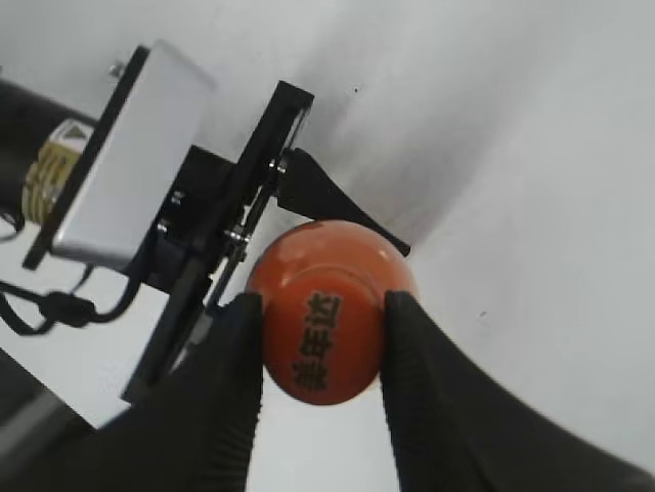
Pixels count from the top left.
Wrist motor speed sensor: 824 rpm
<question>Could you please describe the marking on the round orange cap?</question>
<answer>It has dark Chinese characters printed on it.</answer>
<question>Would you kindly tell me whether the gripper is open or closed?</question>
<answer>The gripper is open, with a gap between its fingers.</answer>
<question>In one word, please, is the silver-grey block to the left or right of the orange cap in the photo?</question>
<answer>Left</answer>
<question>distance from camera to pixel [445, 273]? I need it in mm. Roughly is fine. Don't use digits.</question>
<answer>Three hundred forty-seven millimetres.</answer>
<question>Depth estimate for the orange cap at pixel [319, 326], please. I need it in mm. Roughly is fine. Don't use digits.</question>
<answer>One hundred five millimetres.</answer>
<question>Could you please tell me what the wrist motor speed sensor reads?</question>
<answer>824 rpm</answer>
